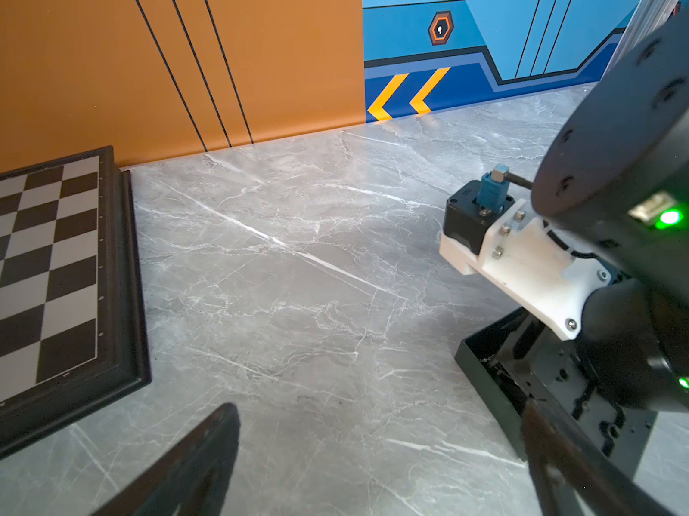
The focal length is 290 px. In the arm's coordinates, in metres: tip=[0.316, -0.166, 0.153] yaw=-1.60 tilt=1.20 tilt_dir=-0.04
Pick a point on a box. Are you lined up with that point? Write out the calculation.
Box: at (483, 371)
Going straight down, the gripper lands at: (375, 477)
Offset right in the picture ≈ 0.079 m
Offset up in the picture ≈ 0.056 m
Picture right, in the arm's axes = (cos(yaw), sin(yaw)) = (cos(-1.60), sin(-1.60)) = (-0.029, -1.000)
Picture up, in the arm's axes = (-sin(yaw), cos(yaw)) = (1.000, -0.029)
Move = offset right × picture right + offset up × picture up = 0.079 × (-0.029, -1.000) + 0.056 × (1.000, -0.029) = (0.054, -0.081) m
Target = tip + move = (0.316, -0.166) + (0.054, -0.081) = (0.370, -0.247) m
Distance to move = √(0.054² + (-0.081)²) = 0.097 m
Lined up (within 0.02 m)? 0.097 ≥ 0.02, so no
